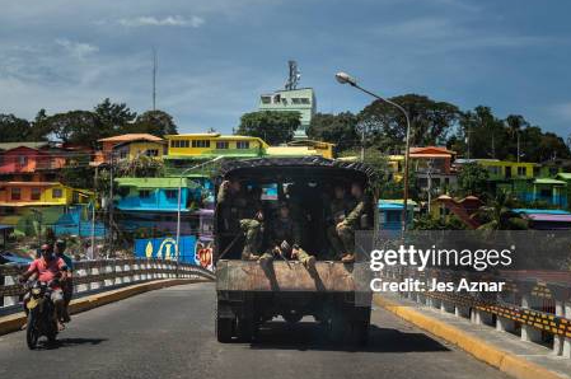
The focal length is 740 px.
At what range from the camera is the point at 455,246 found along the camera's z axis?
19488mm

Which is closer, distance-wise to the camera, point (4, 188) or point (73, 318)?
point (73, 318)

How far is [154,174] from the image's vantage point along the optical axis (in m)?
79.9

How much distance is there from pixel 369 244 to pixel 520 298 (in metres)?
2.63

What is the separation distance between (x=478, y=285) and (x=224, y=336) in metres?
5.43

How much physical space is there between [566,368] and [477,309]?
5.48 meters

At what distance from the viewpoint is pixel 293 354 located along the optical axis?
36.8 feet

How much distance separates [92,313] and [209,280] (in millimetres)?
35043

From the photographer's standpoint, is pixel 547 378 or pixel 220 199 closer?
pixel 547 378

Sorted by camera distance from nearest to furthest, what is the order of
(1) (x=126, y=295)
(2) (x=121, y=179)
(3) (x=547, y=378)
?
(3) (x=547, y=378)
(1) (x=126, y=295)
(2) (x=121, y=179)

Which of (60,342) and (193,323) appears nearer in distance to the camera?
(60,342)

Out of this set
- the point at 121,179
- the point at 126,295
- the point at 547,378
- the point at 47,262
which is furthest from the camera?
the point at 121,179

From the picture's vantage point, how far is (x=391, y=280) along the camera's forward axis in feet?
83.6

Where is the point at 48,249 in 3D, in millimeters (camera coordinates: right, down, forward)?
(-3674, 939, 11522)

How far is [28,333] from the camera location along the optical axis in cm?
1106

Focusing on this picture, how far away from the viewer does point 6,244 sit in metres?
64.4

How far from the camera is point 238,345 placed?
12.0m

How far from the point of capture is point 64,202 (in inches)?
3110

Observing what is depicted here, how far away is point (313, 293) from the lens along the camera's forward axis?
1172 cm

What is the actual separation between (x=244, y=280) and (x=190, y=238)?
53414 millimetres

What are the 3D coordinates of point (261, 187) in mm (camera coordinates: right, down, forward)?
(-424, -33, 13016)

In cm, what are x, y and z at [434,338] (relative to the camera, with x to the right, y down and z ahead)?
(279, 280, 1392)

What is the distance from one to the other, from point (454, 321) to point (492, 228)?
3556 cm
